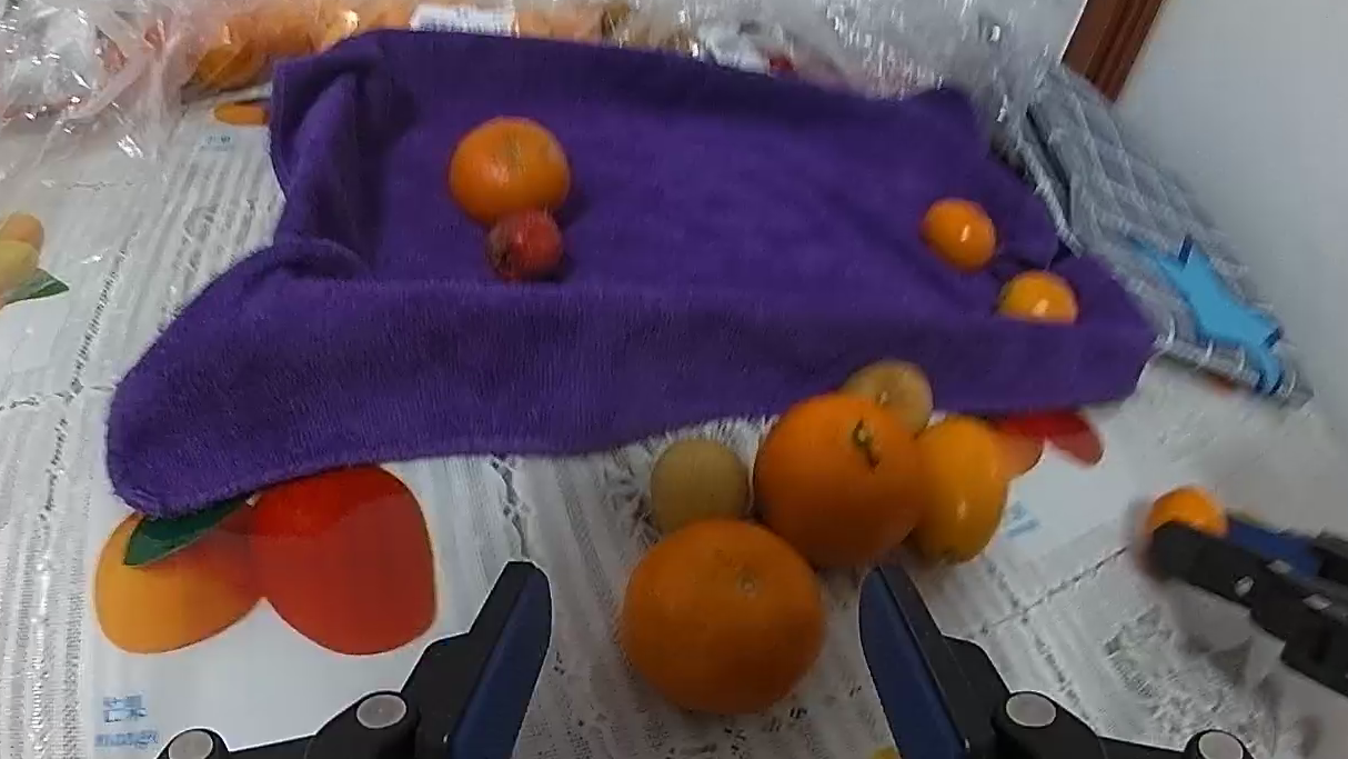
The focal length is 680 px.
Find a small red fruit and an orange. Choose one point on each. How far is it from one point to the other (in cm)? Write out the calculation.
Small red fruit: pixel (522, 241), depth ~ 19.2 cm
Orange: pixel (725, 617), depth ~ 11.7 cm
Gap across the image ~ 10.3 cm
Depth gap = 19.2 - 11.7 = 7.5 cm
Total distance = sqrt(gap across the image**2 + depth gap**2) = sqrt(10.3**2 + 7.5**2) = 12.7 cm
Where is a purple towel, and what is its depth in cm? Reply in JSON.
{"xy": [750, 256], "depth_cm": 25.4}
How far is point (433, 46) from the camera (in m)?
0.265
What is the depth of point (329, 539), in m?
0.132
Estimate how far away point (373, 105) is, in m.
0.228
